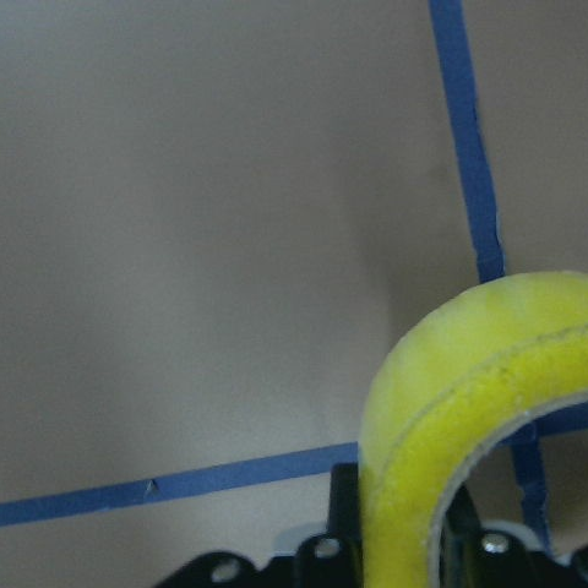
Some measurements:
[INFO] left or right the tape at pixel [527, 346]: right
